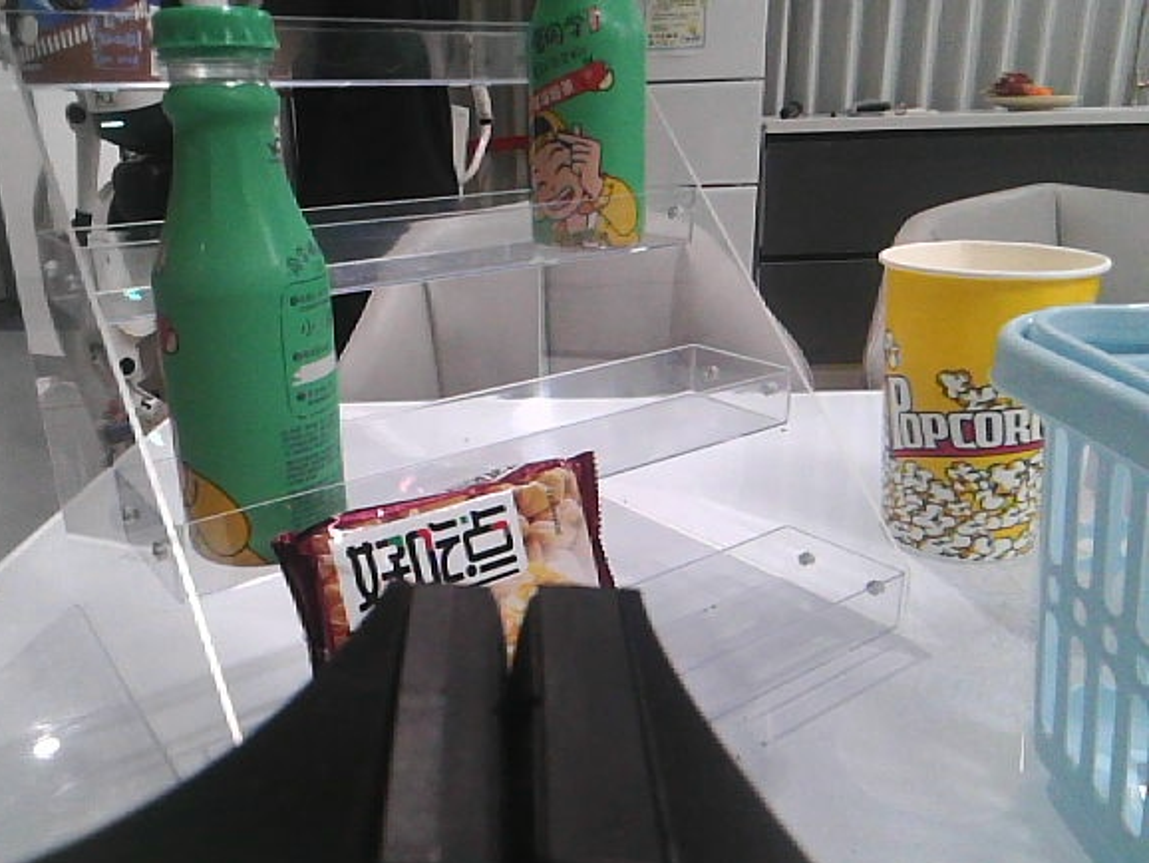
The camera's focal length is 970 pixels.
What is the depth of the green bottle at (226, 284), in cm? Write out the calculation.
Real size ~ 6.3 cm
Edges: (153, 291), (326, 276)
Size in pixels = sqrt((326 - 153)**2 + (291 - 276)**2) = 174 px
Depth = focal length * real size / size in pixels = 970 * 6.3 / 174 = 35.1 cm
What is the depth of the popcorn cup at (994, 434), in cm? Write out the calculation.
Real size ~ 19.4 cm
Edges: (994, 241), (994, 559)
Size in pixels = 559 - 241 = 318 px
Depth = focal length * real size / size in pixels = 970 * 19.4 / 318 = 59.2 cm
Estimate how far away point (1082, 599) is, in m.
0.350
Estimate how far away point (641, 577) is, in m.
0.587
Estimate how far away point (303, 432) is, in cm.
37.7
